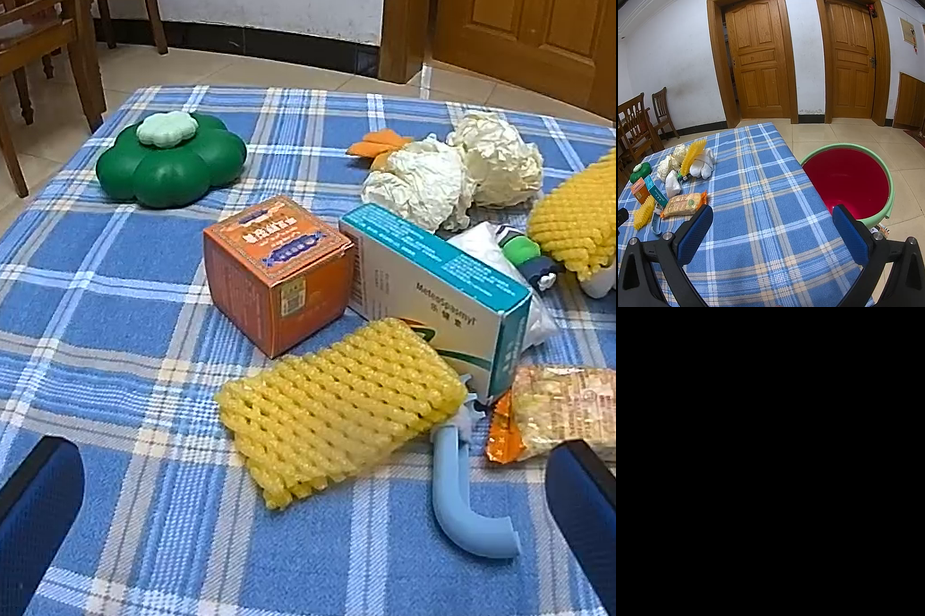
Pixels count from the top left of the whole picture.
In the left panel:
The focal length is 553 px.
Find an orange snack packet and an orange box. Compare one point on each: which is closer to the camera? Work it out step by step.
Orange snack packet: at (599, 413), depth: about 19.2 cm
Orange box: at (279, 271), depth: about 21.3 cm
Compare the depths: 19.2 < 21.3
Answer: orange snack packet
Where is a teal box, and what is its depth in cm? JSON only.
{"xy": [433, 296], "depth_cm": 20.3}
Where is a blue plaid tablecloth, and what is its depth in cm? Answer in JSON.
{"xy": [165, 597], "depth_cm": 15.7}
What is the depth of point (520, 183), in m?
0.299
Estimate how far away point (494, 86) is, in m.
1.931
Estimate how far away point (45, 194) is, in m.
0.335
